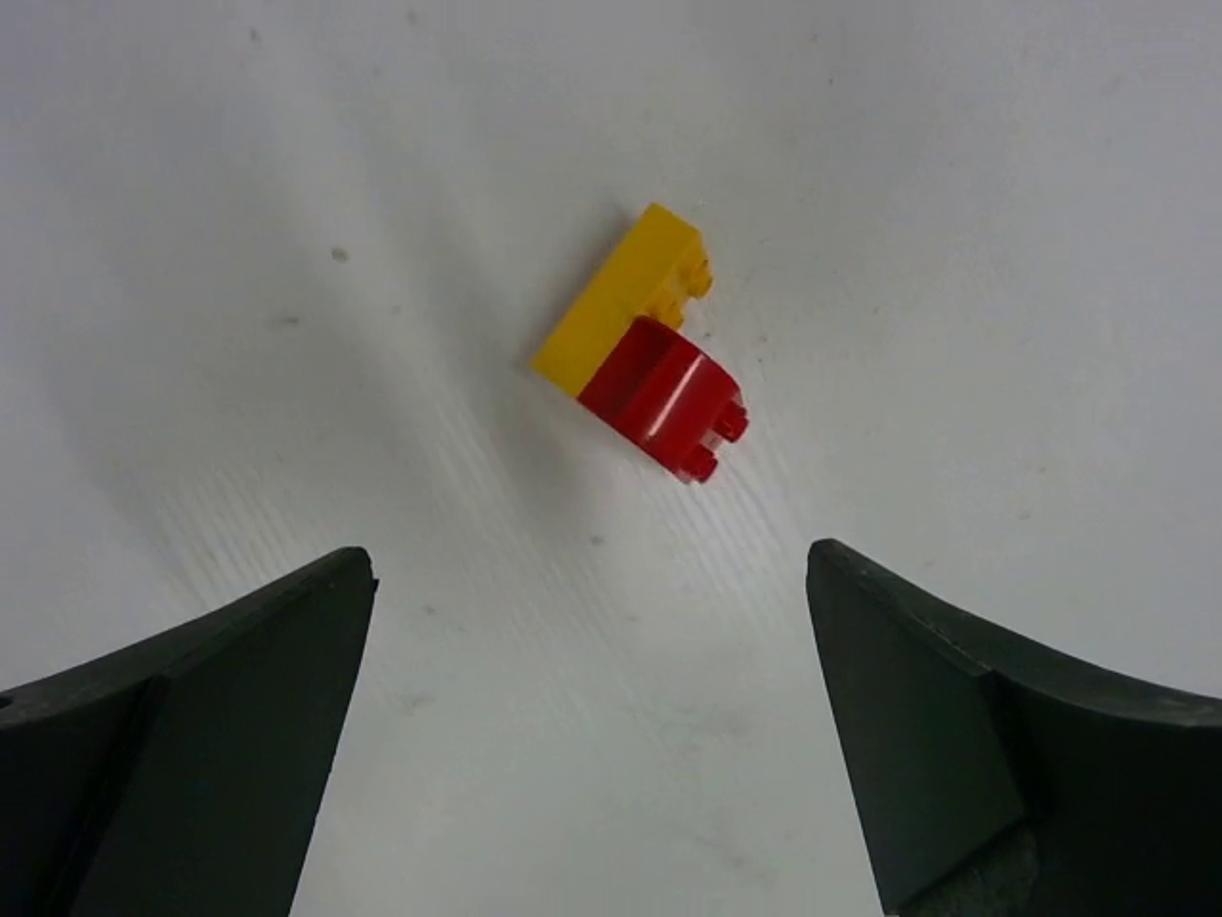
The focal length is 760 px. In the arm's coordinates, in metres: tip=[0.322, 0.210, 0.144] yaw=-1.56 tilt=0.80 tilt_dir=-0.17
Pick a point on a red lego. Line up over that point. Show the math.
Red lego: at (659, 390)
Going straight down, the gripper lands at: (542, 490)
Offset right in the image ≈ 0.028 m
Offset up in the image ≈ 0.034 m
Image right, in the arm's axes = (cos(yaw), sin(yaw)) = (cos(-1.56), sin(-1.56)) = (0.011, -1.000)
Image up, in the arm's axes = (-sin(yaw), cos(yaw)) = (1.000, 0.011)
Move = offset right × image right + offset up × image up = 0.028 × (0.011, -1.000) + 0.034 × (1.000, 0.011) = (0.034, -0.028) m
New position = tip + move = (0.322, 0.210) + (0.034, -0.028) = (0.356, 0.182) m
Distance to move = √(0.034² + (-0.028)²) = 0.044 m
Lined up to begin with (within 0.02 m)? 0.044 ≥ 0.02, so no
